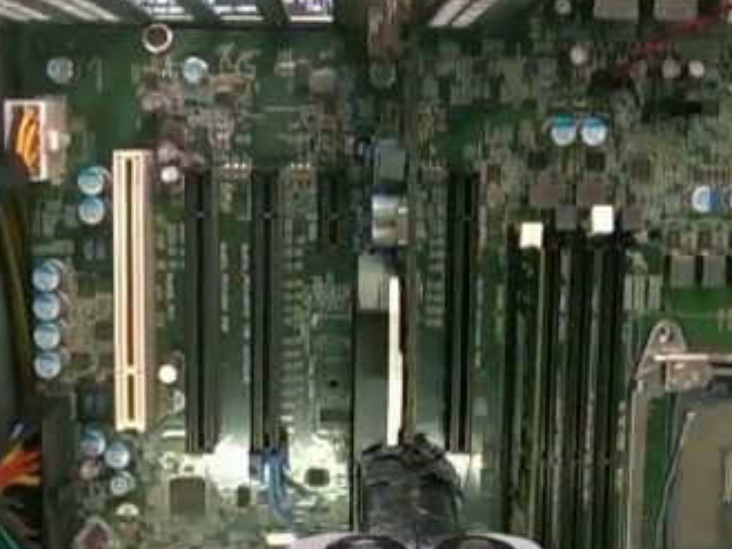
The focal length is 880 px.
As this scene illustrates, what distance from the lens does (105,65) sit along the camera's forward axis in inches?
10.50

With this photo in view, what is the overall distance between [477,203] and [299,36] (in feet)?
0.248

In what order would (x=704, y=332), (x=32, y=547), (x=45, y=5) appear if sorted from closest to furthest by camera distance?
(x=45, y=5), (x=32, y=547), (x=704, y=332)

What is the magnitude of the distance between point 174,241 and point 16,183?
59mm

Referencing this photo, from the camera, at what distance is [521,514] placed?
290 mm

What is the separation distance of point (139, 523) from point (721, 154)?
0.729 feet

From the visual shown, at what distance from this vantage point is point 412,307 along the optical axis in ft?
0.899

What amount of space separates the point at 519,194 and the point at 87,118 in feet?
0.450

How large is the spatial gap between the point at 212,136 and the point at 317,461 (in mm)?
109

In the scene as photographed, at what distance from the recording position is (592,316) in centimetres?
28.3

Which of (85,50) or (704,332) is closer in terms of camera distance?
(85,50)

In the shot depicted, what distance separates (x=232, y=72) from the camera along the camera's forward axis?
269 millimetres

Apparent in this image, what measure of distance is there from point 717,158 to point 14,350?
232 mm

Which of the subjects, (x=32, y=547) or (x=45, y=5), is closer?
(x=45, y=5)

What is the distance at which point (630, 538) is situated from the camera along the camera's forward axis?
0.295 meters

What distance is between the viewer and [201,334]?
0.279 meters

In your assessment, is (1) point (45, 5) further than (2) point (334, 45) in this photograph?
No

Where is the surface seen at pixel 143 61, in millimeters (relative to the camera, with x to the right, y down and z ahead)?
(-69, -66, 267)

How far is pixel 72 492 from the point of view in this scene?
0.278 metres

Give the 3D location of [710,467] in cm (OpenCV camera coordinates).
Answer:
(11.3, 6.3, 29.2)

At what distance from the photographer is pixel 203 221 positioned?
0.272 meters

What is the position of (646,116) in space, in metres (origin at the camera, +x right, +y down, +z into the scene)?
(0.088, -0.050, 0.272)

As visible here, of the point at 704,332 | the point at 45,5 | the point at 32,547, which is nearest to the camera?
the point at 45,5
